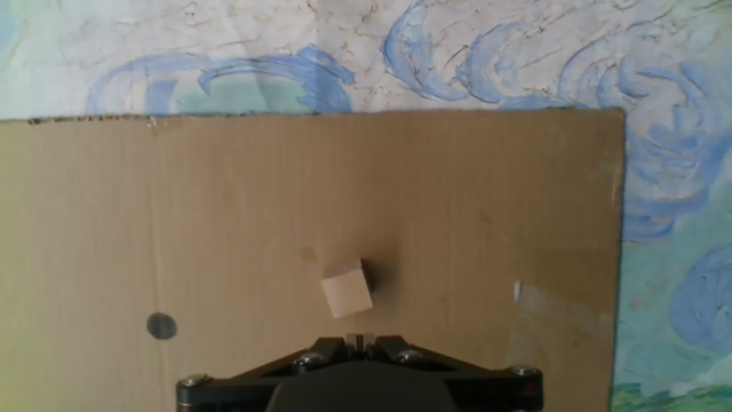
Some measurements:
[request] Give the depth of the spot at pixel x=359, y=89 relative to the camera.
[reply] 38.0cm.
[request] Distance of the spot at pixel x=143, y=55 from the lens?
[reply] 36.9cm.
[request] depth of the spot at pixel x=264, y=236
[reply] 38.6cm.
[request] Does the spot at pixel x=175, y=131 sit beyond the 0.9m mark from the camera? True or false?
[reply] False.
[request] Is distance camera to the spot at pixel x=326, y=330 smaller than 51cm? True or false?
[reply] True.
